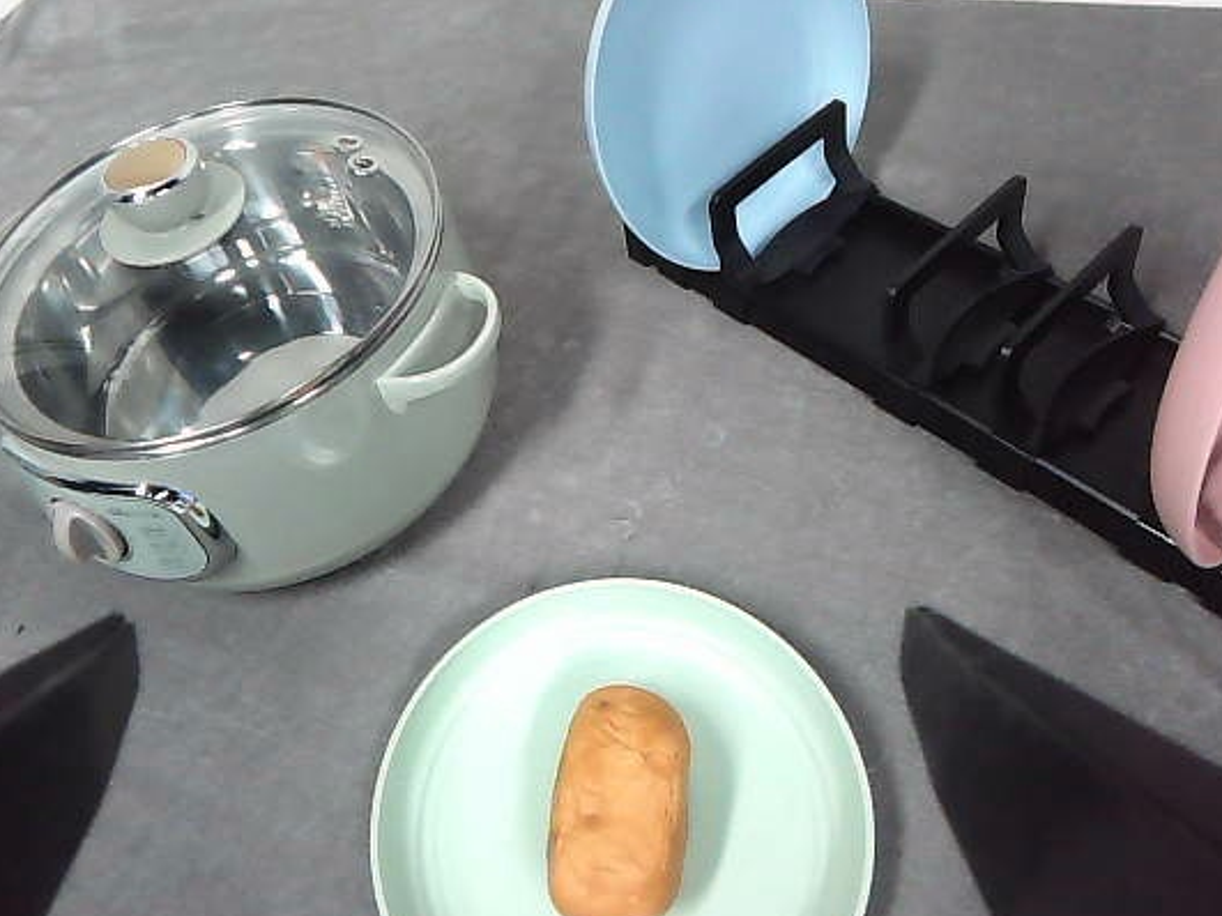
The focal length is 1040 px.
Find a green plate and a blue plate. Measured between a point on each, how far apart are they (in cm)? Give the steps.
Green plate: at (778, 868), depth ≈ 40.8 cm
Blue plate: at (732, 24), depth ≈ 57.6 cm
Gap in the image plane ≈ 39.0 cm
Depth gap = 57.6 - 40.8 = 16.8 cm
Distance = sqrt(gap in the image plane^2 + depth gap^2) = sqrt(39.0^2 + 16.8^2) = 42.5 cm
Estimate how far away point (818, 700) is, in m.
0.43
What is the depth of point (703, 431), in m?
0.55
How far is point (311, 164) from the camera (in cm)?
56.1
